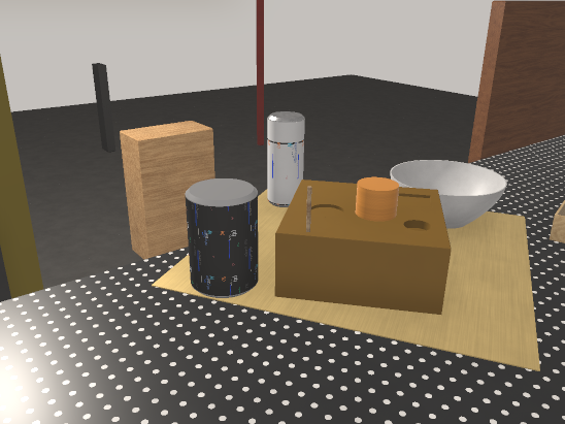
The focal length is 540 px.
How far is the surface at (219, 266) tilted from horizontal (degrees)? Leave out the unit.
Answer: 90
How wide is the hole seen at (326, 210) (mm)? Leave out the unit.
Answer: 39
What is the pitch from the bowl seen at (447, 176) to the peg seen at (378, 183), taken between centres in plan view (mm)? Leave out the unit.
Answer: 205
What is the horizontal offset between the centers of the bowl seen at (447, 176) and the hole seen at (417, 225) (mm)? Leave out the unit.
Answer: 212
